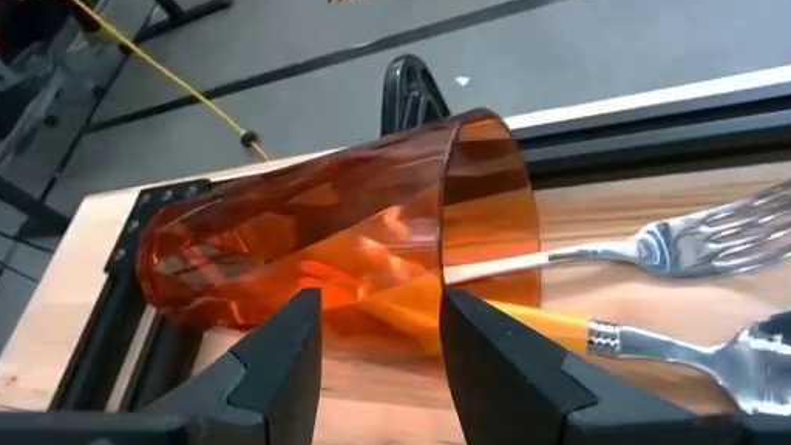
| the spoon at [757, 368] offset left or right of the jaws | Right: 11.5 centimetres. |
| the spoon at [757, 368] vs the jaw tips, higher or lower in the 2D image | Lower. |
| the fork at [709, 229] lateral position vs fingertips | Right: 11.9 centimetres. |
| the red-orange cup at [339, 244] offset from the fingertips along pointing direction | 4.2 centimetres. |
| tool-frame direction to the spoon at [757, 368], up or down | Down. |
